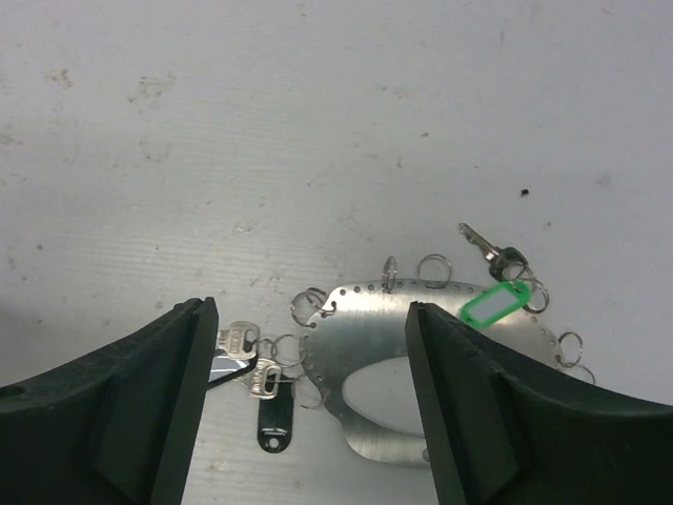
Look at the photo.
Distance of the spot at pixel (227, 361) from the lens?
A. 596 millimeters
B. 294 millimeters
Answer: B. 294 millimeters
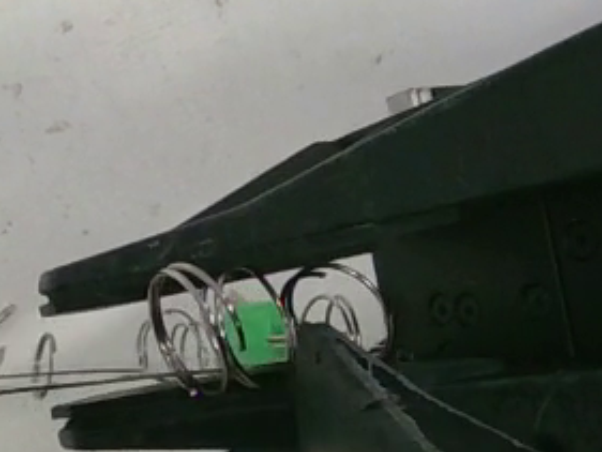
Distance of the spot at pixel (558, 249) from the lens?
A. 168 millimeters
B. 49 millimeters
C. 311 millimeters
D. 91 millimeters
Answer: A. 168 millimeters
